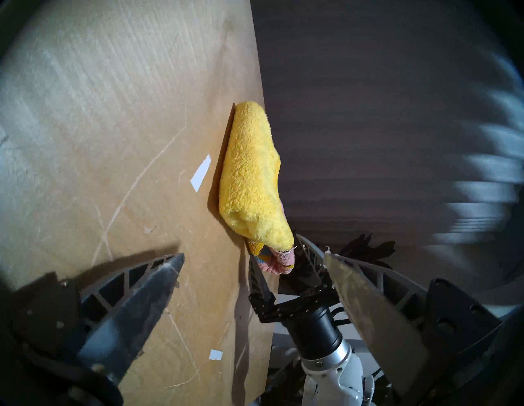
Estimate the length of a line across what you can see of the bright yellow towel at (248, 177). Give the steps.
Physical size ~ 18.1 cm
Edges: (236, 107), (259, 242)
Apparent size = sqrt((259 - 236)**2 + (242 - 107)**2) = 137 px
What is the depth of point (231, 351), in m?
0.28
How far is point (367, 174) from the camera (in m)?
1.20
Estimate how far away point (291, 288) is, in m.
1.48
